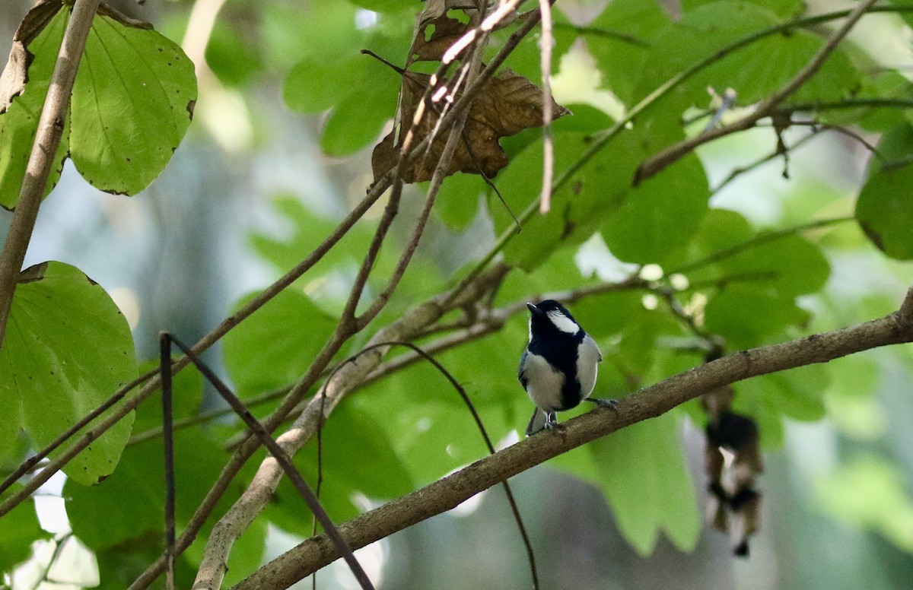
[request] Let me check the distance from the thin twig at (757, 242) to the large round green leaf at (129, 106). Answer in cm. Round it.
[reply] 57 centimetres
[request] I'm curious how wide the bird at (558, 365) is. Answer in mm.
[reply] 67 millimetres
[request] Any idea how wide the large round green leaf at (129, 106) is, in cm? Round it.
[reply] 12 centimetres
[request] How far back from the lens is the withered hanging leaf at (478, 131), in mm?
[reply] 907 millimetres
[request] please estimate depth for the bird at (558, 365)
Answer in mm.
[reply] 1072 millimetres
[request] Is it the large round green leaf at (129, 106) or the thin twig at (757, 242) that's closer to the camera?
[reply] the large round green leaf
